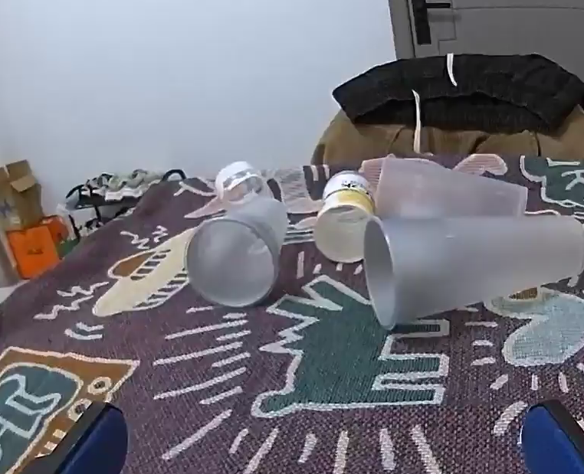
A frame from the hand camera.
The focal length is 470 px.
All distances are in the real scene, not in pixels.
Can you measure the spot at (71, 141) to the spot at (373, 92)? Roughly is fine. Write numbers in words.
two hundred one centimetres
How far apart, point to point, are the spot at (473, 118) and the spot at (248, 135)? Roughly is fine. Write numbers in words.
one hundred thirty-nine centimetres
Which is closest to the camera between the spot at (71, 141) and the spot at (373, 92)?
the spot at (373, 92)
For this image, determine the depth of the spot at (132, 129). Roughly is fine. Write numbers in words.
two hundred twenty centimetres
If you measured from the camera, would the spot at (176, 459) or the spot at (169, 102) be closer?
the spot at (176, 459)
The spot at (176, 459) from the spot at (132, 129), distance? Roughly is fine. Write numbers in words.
two hundred sixteen centimetres
